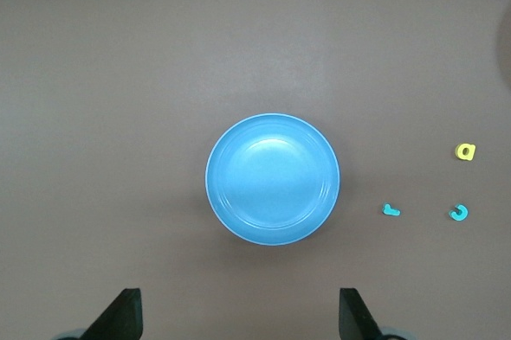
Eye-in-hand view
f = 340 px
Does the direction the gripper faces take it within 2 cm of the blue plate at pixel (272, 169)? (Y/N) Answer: N
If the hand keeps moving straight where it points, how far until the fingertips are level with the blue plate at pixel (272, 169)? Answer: roughly 13.8 in
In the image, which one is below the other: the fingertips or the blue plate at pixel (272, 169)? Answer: the fingertips
